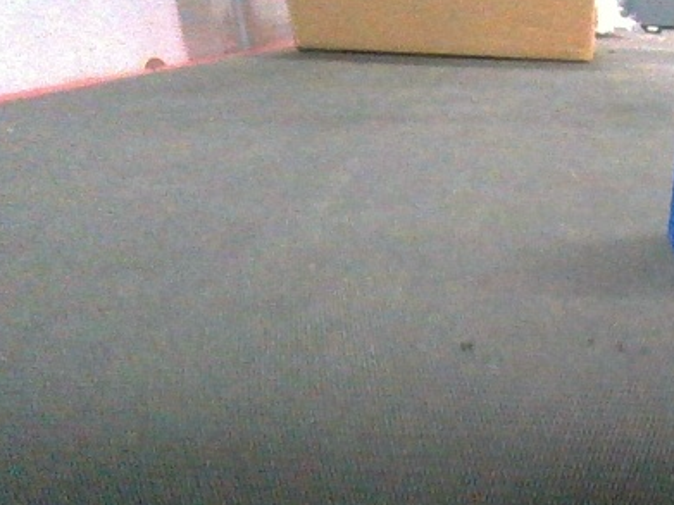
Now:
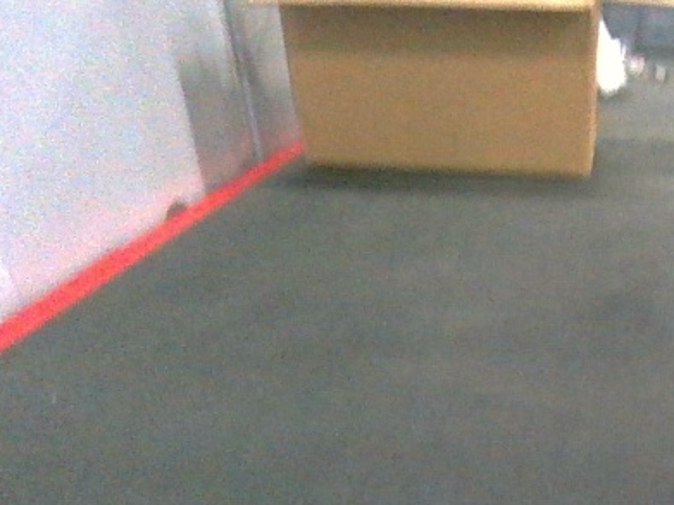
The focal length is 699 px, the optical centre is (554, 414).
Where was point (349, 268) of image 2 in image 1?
[343, 88]
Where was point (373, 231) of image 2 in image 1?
[367, 75]
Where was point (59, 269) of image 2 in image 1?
[24, 74]
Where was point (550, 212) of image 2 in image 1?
[553, 72]
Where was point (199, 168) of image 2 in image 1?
[181, 27]
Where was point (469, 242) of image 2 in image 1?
[470, 82]
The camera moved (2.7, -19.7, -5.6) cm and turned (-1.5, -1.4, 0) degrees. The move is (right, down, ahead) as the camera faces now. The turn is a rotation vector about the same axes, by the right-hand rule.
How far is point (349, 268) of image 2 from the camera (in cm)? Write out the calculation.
Same point in image 1: (343, 88)
Lens distortion: small
Without the rotation = (343, 88) rotated by (1.5, 1.4, 0) degrees = (359, 68)
Disparity in y = 68 − 268 = -200 px
Pixels from centre = 68 − 414 = -346 px
Depth = (focal length × move down − pixels from centre × move ahead) / disparity = (699 × (-19.7) − (-346) × (-5.6)) / (-200) = (-13770.3 − 1937.6) / (-200) = -15707.9 / (-200) = 78.5 cm
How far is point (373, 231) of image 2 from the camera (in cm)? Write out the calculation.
Same point in image 1: (367, 75)
Lens distortion: small
Without the rotation = (367, 75) rotated by (1.5, 1.4, 0) degrees = (383, 54)
Disparity in y = 54 − 231 = -177 px
Pixels from centre = 54 − 414 = -360 px
Depth = (focal length × move down − pixels from centre × move ahead) / disparity = (699 × (-19.7) − (-360) × (-5.6)) / (-177) = (-13770.3 − 2016) / (-177) = -15786.3 / (-177) = 89.2 cm
